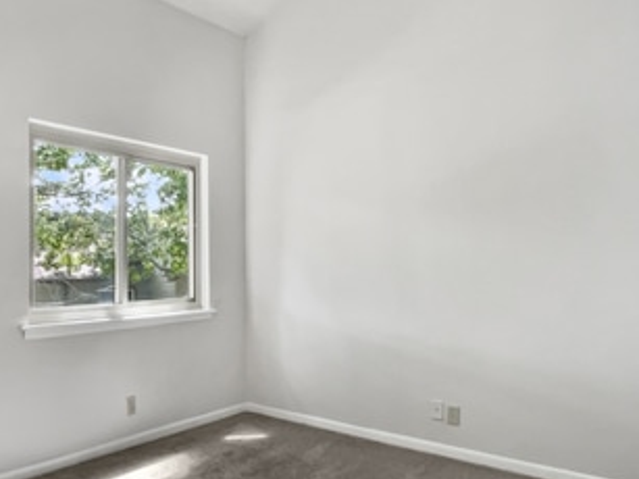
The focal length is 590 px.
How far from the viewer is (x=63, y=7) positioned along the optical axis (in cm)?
346

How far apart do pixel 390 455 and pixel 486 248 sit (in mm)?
1419

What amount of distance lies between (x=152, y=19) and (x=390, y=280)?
2.39 m

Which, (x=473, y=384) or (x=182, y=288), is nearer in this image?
(x=473, y=384)

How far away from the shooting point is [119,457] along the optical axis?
345cm

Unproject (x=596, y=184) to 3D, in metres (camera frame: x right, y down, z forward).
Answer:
(1.43, -0.26, 3.49)

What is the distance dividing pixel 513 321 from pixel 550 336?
0.21 m

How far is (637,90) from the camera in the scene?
135 inches

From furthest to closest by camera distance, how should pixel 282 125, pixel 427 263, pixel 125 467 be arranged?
pixel 282 125 → pixel 427 263 → pixel 125 467

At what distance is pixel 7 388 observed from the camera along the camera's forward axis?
9.70ft

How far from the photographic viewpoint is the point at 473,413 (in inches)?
147

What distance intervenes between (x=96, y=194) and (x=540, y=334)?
112 inches

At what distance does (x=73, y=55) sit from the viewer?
3.50 metres

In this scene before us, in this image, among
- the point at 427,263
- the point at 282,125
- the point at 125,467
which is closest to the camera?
the point at 125,467

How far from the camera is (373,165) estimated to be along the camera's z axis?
4.24 metres

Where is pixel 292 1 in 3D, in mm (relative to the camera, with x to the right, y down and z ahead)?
(-257, -1764, 4740)

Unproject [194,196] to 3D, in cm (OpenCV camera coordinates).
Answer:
(-100, -32, 458)

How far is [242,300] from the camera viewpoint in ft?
15.7

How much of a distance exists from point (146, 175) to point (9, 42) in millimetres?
1291

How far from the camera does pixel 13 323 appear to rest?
3.03m

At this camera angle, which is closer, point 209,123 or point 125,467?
point 125,467

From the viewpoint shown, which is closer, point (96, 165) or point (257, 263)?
point (96, 165)

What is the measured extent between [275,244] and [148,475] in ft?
6.87
